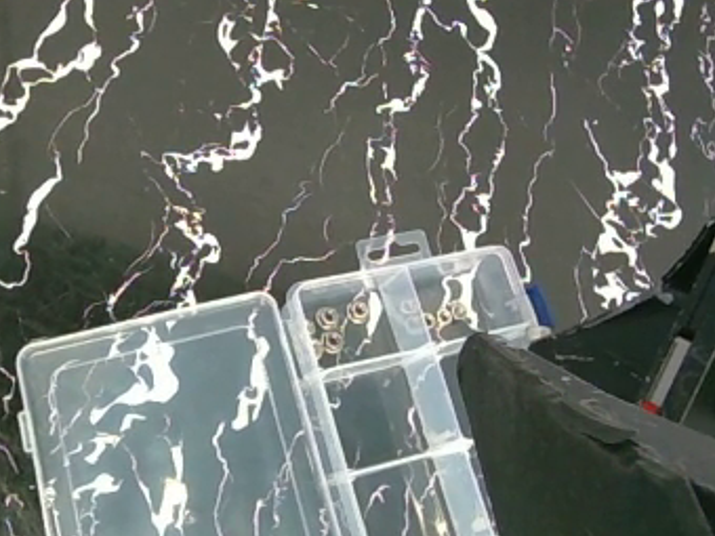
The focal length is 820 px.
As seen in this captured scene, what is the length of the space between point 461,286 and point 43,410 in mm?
250

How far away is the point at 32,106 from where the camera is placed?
0.446m

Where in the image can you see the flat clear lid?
(184, 526)

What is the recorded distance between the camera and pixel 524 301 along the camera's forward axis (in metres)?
0.467

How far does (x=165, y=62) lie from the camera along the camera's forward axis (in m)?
0.484

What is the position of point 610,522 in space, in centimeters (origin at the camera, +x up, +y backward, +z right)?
(-2.9, -10.0, 2.9)

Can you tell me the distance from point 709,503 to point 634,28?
0.599 metres

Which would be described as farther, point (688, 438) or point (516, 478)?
point (516, 478)

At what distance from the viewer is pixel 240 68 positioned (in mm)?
500

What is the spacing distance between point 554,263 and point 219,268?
0.212 meters

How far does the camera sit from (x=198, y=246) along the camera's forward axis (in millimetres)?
453

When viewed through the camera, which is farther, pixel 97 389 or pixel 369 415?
pixel 369 415

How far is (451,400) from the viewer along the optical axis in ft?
1.546

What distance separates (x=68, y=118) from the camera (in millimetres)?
451

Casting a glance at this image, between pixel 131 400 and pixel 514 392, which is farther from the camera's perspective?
pixel 131 400

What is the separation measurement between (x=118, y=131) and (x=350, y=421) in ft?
0.688

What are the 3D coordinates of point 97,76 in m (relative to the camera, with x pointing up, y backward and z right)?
(0.113, -0.465, -0.153)

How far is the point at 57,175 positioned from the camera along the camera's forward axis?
0.438m
